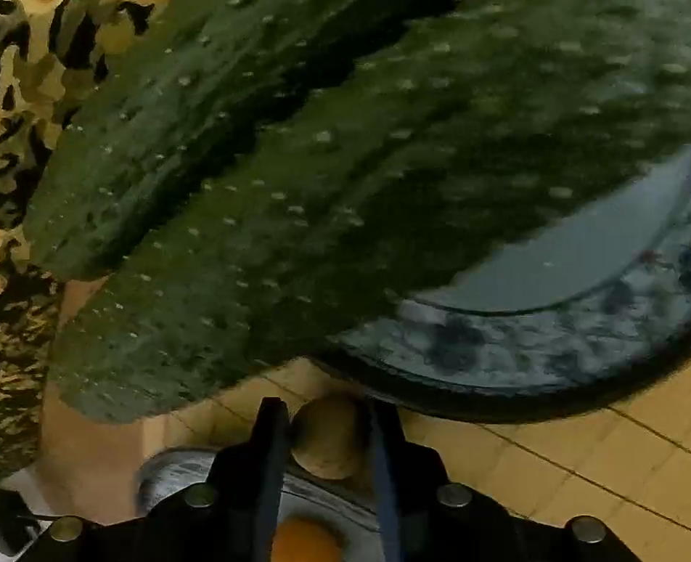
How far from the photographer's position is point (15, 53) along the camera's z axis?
0.085m

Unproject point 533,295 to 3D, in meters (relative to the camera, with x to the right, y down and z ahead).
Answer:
(0.043, 0.003, 0.096)

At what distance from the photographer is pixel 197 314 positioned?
0.073 meters

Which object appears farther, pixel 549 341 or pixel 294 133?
pixel 549 341

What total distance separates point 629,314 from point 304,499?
120 mm

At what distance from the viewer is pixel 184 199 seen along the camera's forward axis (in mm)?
77

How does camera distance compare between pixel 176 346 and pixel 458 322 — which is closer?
pixel 176 346

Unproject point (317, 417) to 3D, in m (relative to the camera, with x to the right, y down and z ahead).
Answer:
(-0.007, 0.037, 0.117)

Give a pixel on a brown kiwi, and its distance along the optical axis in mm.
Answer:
(329, 441), 113 mm

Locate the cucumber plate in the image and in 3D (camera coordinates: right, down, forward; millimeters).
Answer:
(584, 345), at (54, 14, 89)

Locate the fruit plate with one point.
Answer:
[162,465]

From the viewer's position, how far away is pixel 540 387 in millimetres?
93

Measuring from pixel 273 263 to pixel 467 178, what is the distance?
0.029m

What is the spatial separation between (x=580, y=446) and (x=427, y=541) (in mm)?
63

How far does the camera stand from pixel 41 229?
9.0 cm

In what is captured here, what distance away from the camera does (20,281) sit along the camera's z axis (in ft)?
0.505

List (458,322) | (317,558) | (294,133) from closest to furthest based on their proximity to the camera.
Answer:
(294,133) < (458,322) < (317,558)

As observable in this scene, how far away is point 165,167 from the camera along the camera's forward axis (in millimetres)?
71

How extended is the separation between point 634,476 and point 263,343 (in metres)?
0.112

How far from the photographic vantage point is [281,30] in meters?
0.054
